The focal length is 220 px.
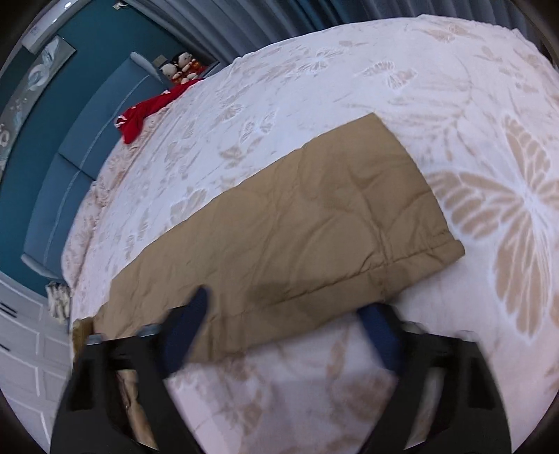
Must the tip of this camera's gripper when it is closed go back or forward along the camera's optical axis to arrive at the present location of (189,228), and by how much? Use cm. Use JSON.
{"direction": "forward", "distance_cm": 6.0}

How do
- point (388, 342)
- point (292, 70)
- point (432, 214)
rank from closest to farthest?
point (388, 342)
point (432, 214)
point (292, 70)

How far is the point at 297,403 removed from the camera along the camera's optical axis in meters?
0.089

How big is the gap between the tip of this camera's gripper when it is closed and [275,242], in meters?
0.027

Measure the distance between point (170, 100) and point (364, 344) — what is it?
1.429 metres

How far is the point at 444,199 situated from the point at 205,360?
0.183 meters

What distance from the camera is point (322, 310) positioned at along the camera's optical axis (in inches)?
4.02

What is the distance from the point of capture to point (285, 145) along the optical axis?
20.1 cm

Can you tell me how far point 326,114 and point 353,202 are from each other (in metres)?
0.120

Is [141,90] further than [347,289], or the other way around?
[141,90]

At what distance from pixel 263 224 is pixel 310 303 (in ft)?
0.200

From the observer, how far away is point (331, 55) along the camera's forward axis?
254 millimetres

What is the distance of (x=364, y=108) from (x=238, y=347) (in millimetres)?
212

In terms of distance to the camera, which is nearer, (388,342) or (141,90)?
(388,342)

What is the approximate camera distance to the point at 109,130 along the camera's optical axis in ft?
3.493

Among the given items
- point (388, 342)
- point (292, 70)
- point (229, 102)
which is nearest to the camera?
point (388, 342)

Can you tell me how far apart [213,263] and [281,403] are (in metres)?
0.109

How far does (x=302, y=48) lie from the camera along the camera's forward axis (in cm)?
34.5

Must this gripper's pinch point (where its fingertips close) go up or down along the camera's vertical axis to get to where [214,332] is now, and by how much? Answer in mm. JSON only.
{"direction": "down", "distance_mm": 37}

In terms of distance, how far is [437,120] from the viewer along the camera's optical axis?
0.110 metres

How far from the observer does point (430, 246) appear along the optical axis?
8.4 centimetres

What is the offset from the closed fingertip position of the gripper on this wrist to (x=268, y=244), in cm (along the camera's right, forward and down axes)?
(-0.8, 0.6, -2.6)

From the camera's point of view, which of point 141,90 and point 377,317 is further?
point 141,90

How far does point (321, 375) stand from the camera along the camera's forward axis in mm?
91

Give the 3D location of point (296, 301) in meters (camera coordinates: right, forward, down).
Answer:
(0.009, 0.112, 0.041)

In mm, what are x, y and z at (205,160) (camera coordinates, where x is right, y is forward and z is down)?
(-111, 301, -100)

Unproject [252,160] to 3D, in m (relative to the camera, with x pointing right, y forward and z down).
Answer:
(-0.030, 0.224, -0.072)
